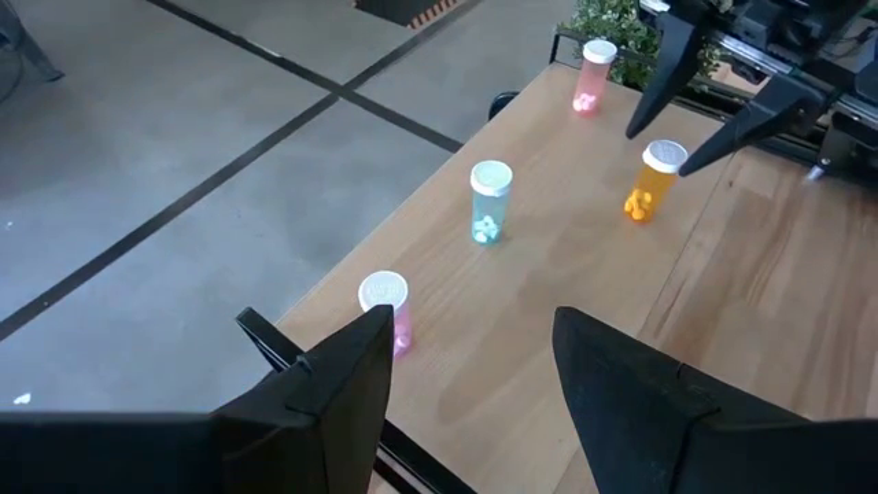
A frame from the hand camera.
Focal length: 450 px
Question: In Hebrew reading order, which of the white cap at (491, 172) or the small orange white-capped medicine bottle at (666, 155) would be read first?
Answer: the small orange white-capped medicine bottle

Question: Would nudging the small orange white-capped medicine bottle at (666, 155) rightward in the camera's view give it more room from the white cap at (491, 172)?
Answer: yes

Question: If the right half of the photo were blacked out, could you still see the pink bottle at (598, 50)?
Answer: no

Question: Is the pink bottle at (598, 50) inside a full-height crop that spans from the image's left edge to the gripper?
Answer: no

